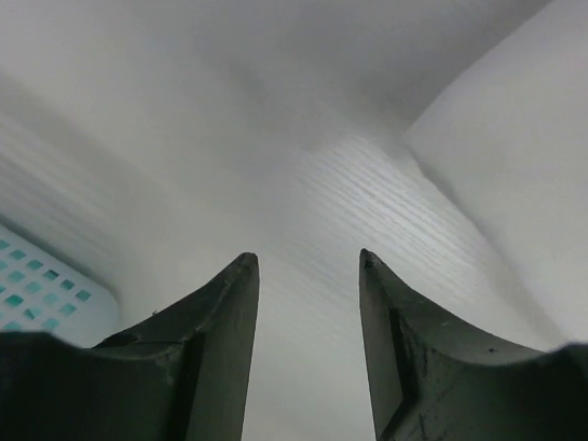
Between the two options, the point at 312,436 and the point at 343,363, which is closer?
the point at 343,363

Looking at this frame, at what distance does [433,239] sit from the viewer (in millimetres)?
186

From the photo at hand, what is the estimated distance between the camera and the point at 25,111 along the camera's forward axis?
207 millimetres

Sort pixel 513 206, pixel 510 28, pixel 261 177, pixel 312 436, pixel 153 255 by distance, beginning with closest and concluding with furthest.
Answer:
pixel 510 28 < pixel 513 206 < pixel 261 177 < pixel 153 255 < pixel 312 436

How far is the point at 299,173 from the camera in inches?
7.32

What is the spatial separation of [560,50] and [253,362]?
225mm

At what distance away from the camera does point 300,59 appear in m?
0.160

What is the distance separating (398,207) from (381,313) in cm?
9.2

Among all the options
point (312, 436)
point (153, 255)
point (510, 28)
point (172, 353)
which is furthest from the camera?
point (312, 436)

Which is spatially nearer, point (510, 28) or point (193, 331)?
point (193, 331)

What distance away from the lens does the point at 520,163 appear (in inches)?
6.25

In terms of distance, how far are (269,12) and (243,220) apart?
95 mm

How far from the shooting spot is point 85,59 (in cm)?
18.4

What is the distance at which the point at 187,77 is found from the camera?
176 mm

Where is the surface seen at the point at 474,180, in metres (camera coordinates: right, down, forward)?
(0.073, -0.016, 0.167)

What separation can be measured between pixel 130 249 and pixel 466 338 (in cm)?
20.5

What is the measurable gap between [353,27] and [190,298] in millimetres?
111

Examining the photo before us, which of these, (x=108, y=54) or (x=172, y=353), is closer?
(x=172, y=353)

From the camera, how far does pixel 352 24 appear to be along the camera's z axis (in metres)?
0.149

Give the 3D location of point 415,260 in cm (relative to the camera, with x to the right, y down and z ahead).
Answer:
(5.6, 1.8, 19.4)

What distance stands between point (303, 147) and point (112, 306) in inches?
6.30

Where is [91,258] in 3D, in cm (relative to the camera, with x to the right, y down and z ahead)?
(-11.9, 2.2, 25.0)

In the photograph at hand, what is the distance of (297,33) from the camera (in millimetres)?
156
